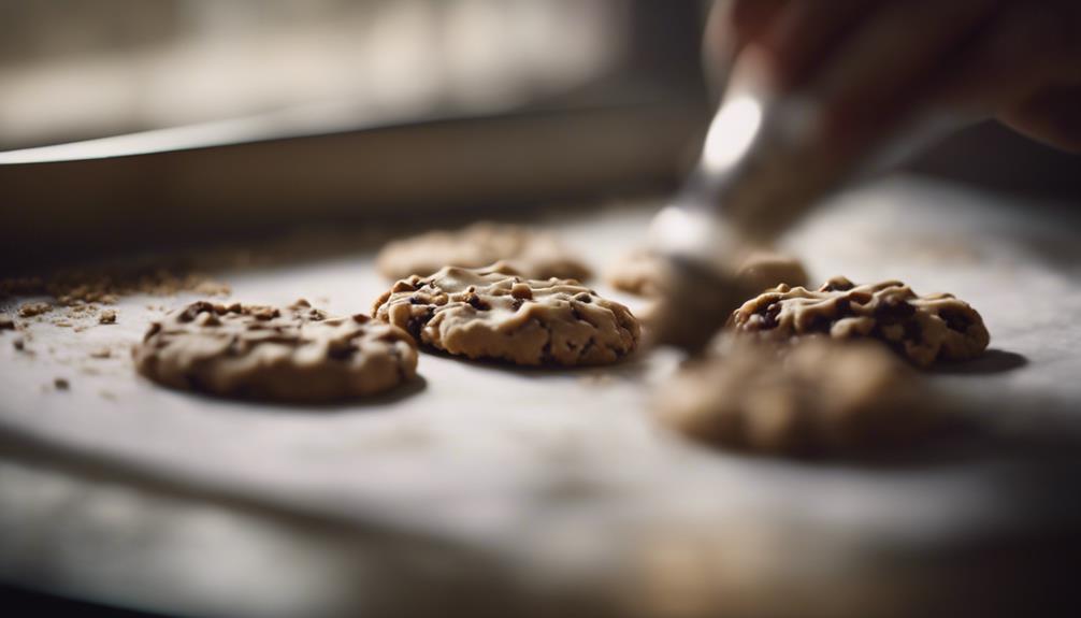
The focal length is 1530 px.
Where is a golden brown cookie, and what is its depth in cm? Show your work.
Pixel: (796, 399)
Edge pixels: (657, 397), (926, 401)
Size in pixels = √((926 - 657)² + (401 - 397)²) = 269 px
True size ≈ 6.6 cm
Depth = focal length · true size / size in pixels = 1530 · 6.6 / 269 = 37.5 cm
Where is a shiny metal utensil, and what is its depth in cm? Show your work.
Pixel: (751, 197)
Edge pixels: (654, 342), (819, 113)
Size in pixels = √((819 - 654)² + (342 - 113)²) = 282 px
True size ≈ 7.0 cm
Depth = focal length · true size / size in pixels = 1530 · 7.0 / 282 = 38.0 cm
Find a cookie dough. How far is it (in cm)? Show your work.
Pixel: (276, 353)
Edge pixels: (135, 348), (416, 359)
Size in pixels = √((416 - 135)² + (359 - 348)²) = 281 px
True size ≈ 7.6 cm
Depth = focal length · true size / size in pixels = 1530 · 7.6 / 281 = 41.4 cm
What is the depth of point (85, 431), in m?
0.38
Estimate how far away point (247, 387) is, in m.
0.40
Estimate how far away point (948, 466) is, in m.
0.37
